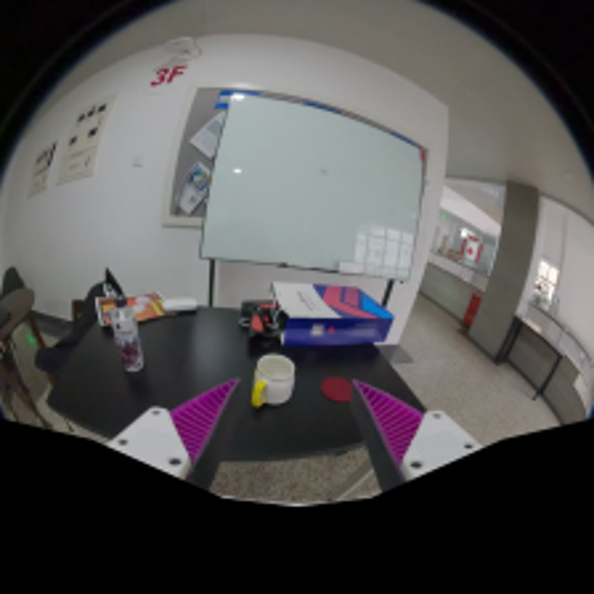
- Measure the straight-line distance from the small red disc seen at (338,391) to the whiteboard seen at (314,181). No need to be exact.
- About 95 cm.
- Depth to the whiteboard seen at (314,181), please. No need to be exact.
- About 105 cm.
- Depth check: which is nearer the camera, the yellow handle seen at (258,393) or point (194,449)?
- Point (194,449).
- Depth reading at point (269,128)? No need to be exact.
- About 92 cm.
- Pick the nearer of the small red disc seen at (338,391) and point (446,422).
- Point (446,422).
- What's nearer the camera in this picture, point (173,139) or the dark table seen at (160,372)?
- The dark table seen at (160,372).
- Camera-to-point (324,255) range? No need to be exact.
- About 118 cm.
